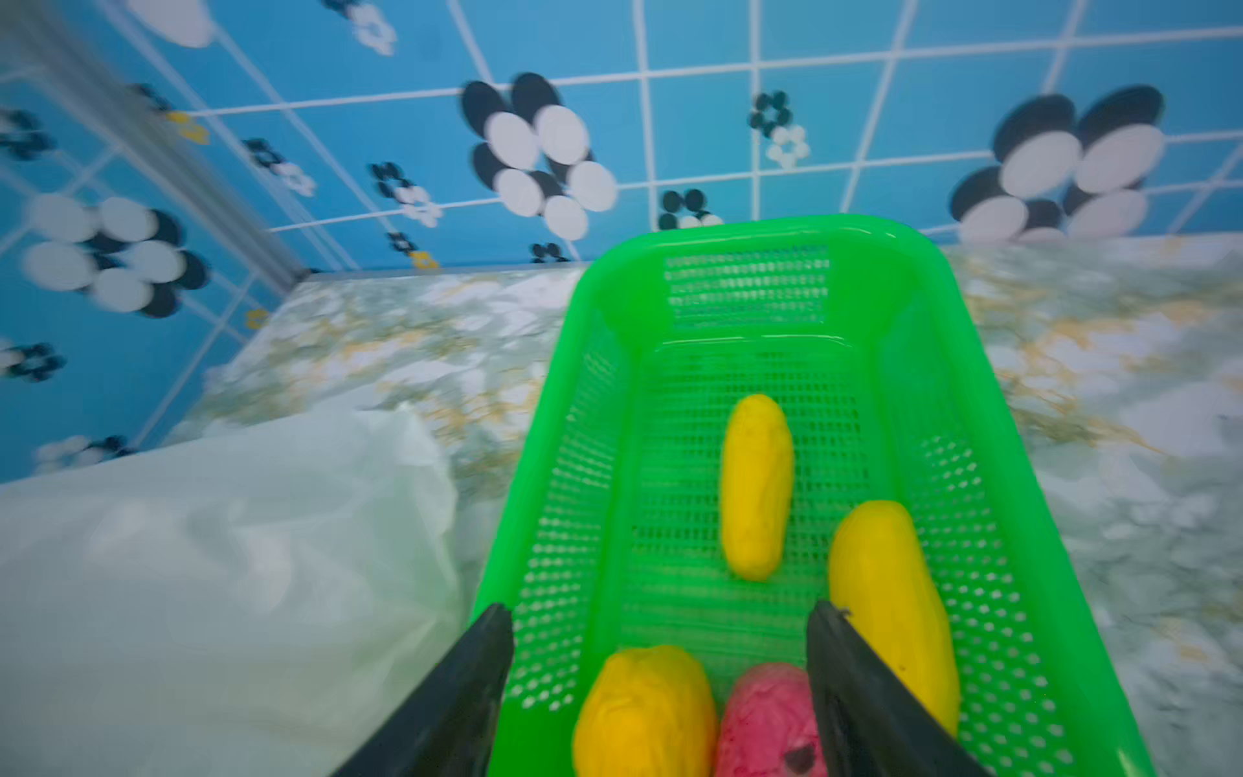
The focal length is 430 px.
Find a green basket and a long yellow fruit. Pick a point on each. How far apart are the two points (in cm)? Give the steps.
Green basket: at (813, 311), depth: about 37.3 cm
Long yellow fruit: at (757, 457), depth: about 28.0 cm
Offset across the image: about 12.2 cm
Depth offset = 37.3 - 28.0 = 9.3 cm
Distance = sqrt(offset across the image^2 + depth offset^2) = sqrt(12.2^2 + 9.3^2) = 15.3 cm
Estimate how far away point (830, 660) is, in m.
0.081
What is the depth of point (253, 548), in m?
0.209
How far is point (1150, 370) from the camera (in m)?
0.314
